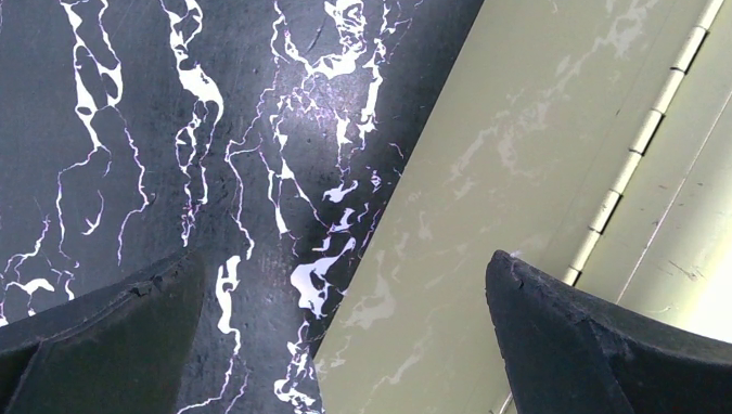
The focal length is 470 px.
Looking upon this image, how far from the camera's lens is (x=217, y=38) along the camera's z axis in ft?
0.850

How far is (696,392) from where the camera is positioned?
0.208ft

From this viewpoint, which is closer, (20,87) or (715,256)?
(715,256)

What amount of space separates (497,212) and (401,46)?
14.2 centimetres

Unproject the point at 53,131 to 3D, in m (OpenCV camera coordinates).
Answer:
(-0.172, -0.042, 0.250)

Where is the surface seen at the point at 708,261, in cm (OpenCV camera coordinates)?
(8.4, 1.3, 11.6)

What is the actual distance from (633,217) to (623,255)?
1.1 cm

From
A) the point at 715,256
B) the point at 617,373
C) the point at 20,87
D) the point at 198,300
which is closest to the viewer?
the point at 617,373

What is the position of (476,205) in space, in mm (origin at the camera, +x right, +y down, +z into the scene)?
(48, -1, 205)

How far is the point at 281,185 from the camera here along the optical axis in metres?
0.285

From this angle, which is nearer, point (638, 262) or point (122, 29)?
point (638, 262)

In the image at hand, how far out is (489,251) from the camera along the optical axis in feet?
0.592

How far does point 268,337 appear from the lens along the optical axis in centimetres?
30.5

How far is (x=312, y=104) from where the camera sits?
0.916 ft

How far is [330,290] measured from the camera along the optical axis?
308 millimetres

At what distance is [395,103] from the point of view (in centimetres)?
29.0

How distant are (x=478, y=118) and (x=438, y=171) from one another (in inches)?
1.42

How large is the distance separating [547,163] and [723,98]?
0.187 ft

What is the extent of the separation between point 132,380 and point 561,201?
13.2cm

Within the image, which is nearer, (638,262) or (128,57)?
(638,262)

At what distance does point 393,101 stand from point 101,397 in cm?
23.8

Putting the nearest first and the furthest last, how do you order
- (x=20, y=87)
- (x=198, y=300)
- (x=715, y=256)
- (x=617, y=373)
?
(x=617, y=373) < (x=715, y=256) < (x=198, y=300) < (x=20, y=87)

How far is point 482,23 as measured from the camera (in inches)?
10.91
